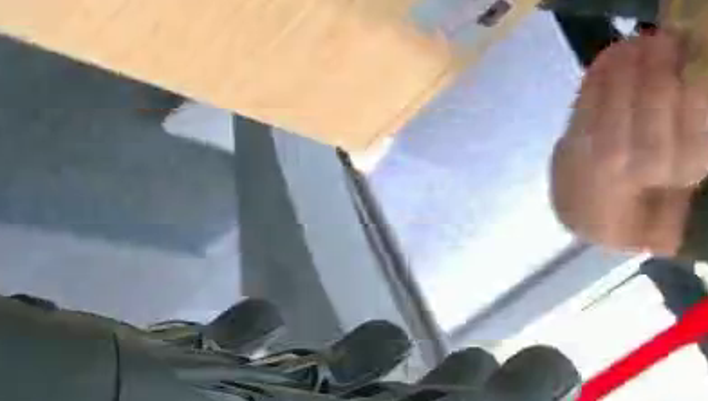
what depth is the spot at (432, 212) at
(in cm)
254.0cm

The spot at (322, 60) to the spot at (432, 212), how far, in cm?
198.0cm

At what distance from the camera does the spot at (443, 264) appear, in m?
2.942m

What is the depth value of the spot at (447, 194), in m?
2.484m

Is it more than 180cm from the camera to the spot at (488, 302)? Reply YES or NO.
YES

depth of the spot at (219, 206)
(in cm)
202.2cm

